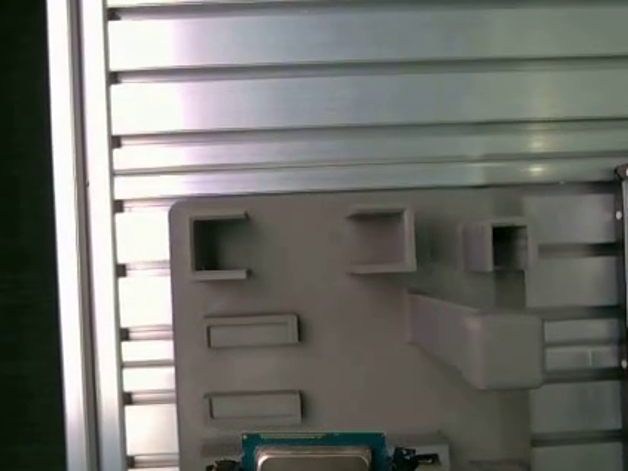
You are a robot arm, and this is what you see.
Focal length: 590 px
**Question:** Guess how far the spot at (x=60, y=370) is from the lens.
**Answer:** 117.2 cm

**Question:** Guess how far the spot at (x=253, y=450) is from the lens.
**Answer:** 14.8 cm

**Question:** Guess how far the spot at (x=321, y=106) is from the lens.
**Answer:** 37.2 cm

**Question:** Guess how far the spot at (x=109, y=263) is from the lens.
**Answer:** 35.9 cm

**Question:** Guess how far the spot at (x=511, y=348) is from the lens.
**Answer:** 22.8 cm

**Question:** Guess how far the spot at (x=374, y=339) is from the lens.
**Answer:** 36.4 cm

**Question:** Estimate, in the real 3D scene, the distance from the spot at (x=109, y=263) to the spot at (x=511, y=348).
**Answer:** 24.3 cm

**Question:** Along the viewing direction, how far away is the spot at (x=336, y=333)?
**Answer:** 36.2 cm

